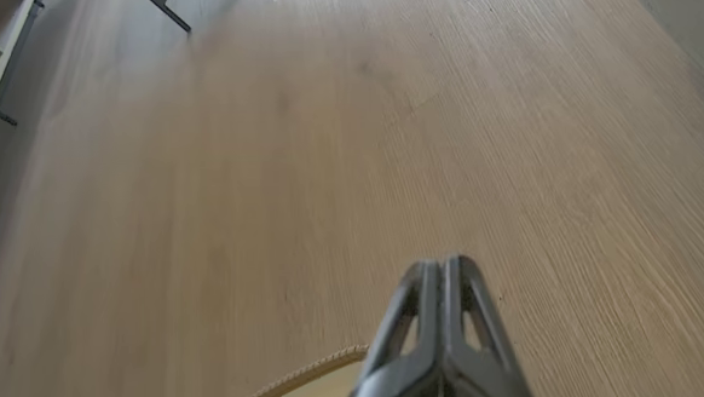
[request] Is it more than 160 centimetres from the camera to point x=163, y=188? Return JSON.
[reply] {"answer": false}
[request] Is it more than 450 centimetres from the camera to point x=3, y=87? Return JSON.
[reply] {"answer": false}
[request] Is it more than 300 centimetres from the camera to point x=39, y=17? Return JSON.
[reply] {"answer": false}
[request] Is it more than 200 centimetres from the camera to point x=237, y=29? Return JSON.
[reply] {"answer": false}
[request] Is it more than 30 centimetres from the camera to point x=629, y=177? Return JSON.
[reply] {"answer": true}
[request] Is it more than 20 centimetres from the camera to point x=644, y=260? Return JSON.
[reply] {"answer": true}
